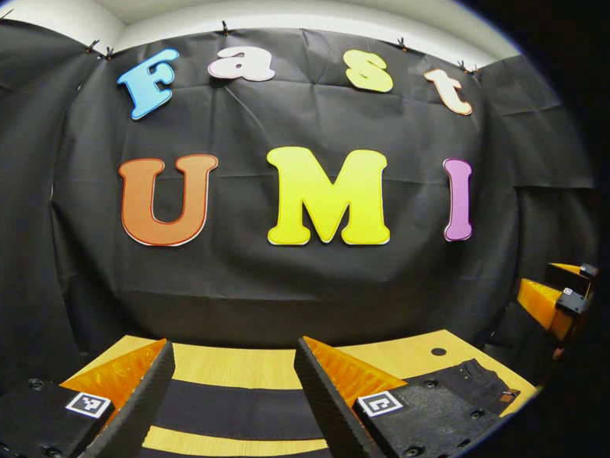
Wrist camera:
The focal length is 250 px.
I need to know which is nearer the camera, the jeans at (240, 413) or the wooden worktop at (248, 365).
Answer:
That's the jeans.
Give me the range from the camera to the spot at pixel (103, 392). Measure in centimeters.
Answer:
Roughly 5.2 centimeters from the viewpoint.
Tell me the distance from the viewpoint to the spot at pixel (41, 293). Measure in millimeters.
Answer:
About 419 millimeters.
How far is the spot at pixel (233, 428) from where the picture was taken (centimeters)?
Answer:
Maybe 25.3 centimeters.
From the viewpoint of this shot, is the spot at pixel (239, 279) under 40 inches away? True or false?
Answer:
True
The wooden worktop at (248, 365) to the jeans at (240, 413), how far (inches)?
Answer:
It's about 7.1 inches.
